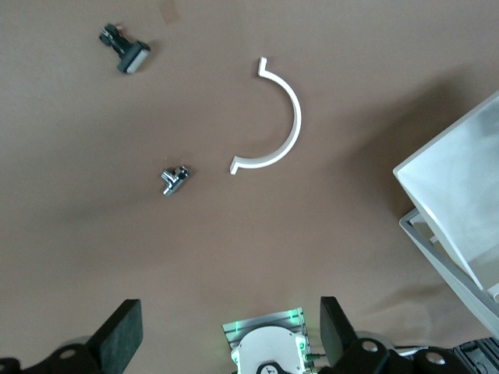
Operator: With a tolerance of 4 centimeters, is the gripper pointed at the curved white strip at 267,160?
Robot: no
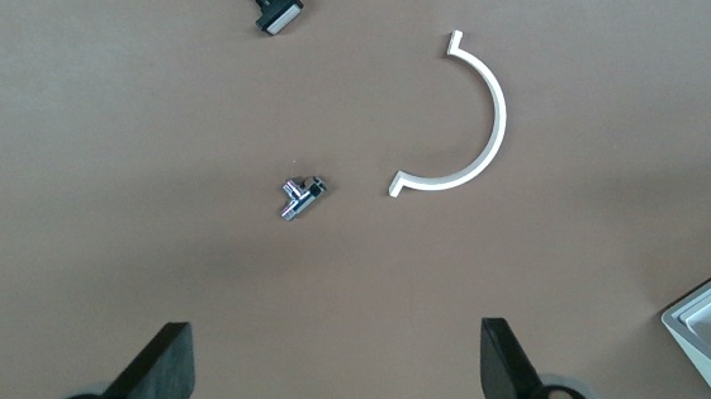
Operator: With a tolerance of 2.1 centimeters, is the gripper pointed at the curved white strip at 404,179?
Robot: no
